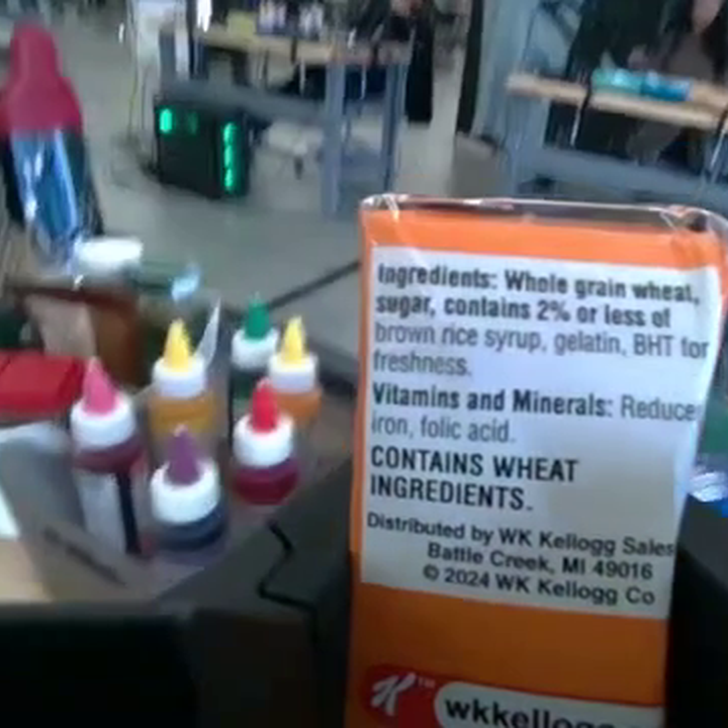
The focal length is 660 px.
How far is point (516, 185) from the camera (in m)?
3.282
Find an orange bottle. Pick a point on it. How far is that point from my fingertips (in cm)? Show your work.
Where the fingertips would meet: pixel (490, 473), depth ≈ 10.9 cm
Orange bottle: pixel (294, 365), depth ≈ 37.5 cm
Forward = object depth - fingertip depth = 37.5 - 10.9 = 26.6 cm
Right of the fingertips ≈ -8.6 cm
Down from the fingertips ≈ -1.6 cm
Total distance = √(forward² + right² + down²) = √(26.6² + (-8.6)² + (-1.6)²) = 28.0 cm
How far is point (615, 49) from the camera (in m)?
3.144
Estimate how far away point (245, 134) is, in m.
3.573
